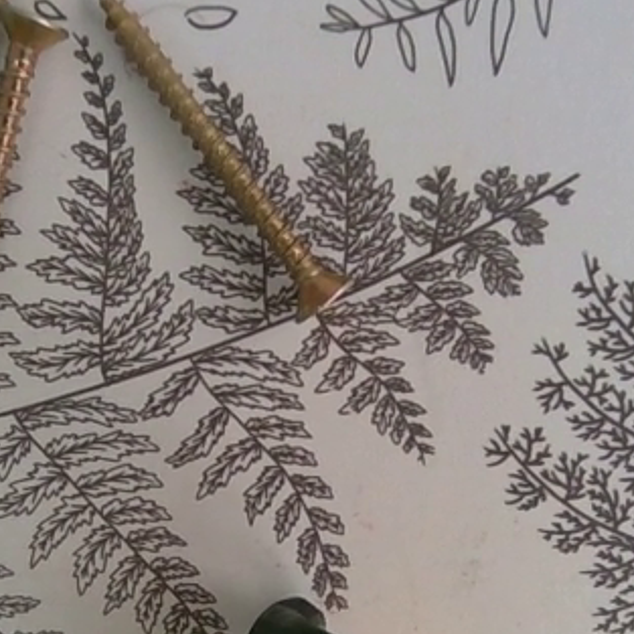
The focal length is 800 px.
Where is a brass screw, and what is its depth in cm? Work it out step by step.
Location: (321, 284)
Endpoints: (139, 19), (327, 305)
Apparent size = sqrt((327 - 139)^2 + (305 - 19)^2) = 342 px
Physical size ≈ 3.5 cm
Distance = focal length * physical size / apparent size = 800 * 3.5 / 342 = 8.2 cm
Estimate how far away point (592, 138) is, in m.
0.08
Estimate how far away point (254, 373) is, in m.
0.09
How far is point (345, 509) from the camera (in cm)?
9.3
